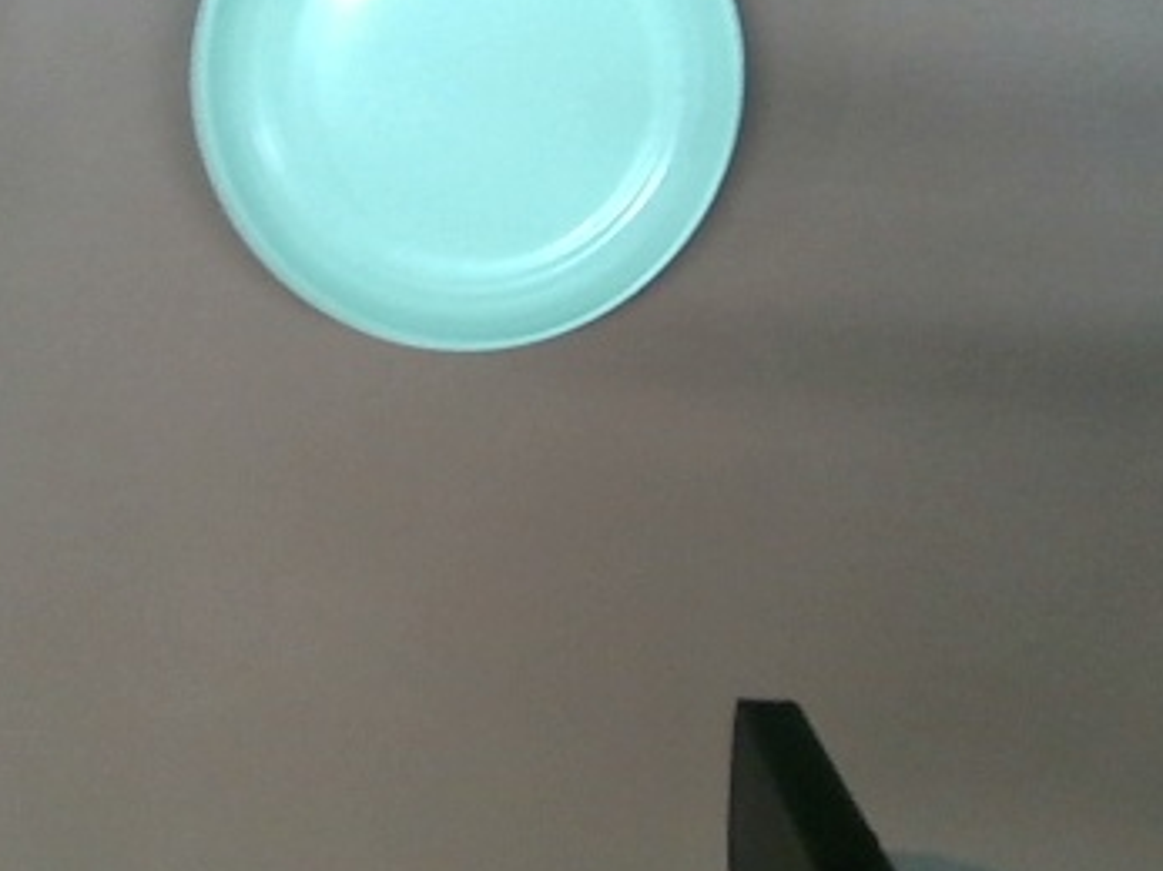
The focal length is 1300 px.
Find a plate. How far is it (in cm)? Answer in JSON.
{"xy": [470, 35], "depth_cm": 48.8}
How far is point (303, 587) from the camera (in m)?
0.55
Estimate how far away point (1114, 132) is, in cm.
49.2
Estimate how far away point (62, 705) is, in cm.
57.3
